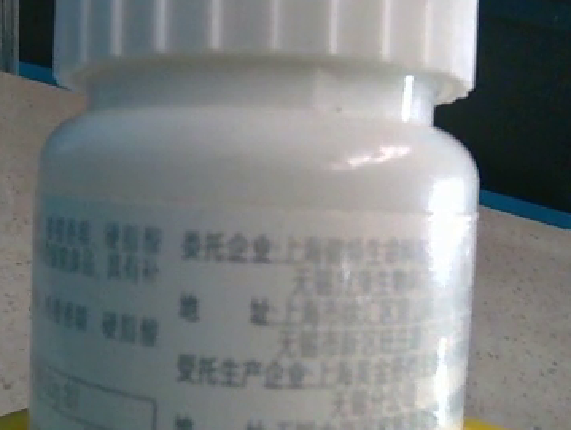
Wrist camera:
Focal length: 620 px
Point [501, 66] has a depth from the camera of 62.9 centimeters.
The depth of the white pill bottle seen at [248, 304] is 4.5 centimeters.
From where the picture was taken, point [401, 403] is about 5.0 centimeters away.
From the viewpoint of this photo, point [430, 260] is 5.1 centimeters away.
In this image, the depth of point [139, 247] is roughly 4.5 centimeters.
As the crow flies, point [430, 260] to the white pill bottle seen at [248, 304] is 1.6 centimeters.
Point [504, 228] has a depth from the camera of 60.2 centimeters.
